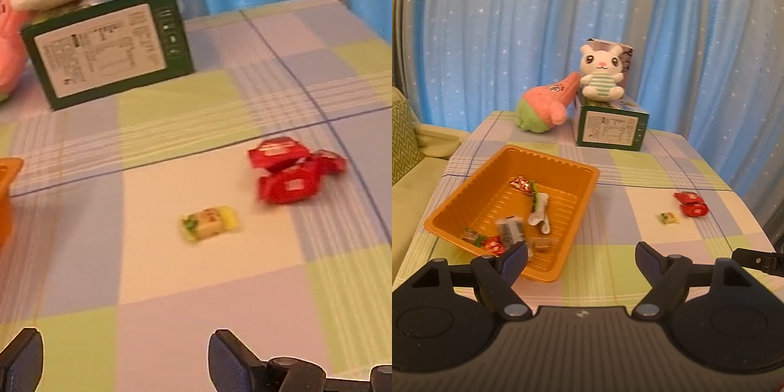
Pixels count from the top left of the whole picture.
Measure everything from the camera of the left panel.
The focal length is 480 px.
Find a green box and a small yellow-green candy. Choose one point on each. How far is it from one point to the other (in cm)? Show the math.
Green box: at (108, 50), depth ≈ 59.3 cm
Small yellow-green candy: at (208, 223), depth ≈ 39.3 cm
Offset across the image ≈ 24.2 cm
Depth offset = 59.3 − 39.3 = 20.0 cm
Total distance = √(offset across the image² + depth offset²) = √(24.2² + 20.0²) = 31.4 cm
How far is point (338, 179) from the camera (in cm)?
39.9
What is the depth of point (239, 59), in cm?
61.1
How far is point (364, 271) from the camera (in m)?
0.323
